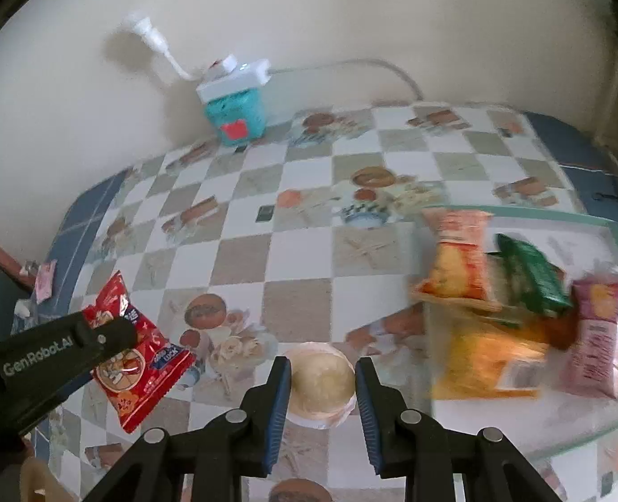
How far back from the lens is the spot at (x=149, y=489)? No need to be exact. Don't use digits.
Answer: Four centimetres
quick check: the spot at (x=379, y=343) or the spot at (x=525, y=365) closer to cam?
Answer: The spot at (x=525, y=365)
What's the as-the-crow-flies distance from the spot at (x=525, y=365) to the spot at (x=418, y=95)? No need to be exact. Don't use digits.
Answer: Forty-six centimetres
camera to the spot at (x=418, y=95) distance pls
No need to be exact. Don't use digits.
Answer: Forty-one centimetres
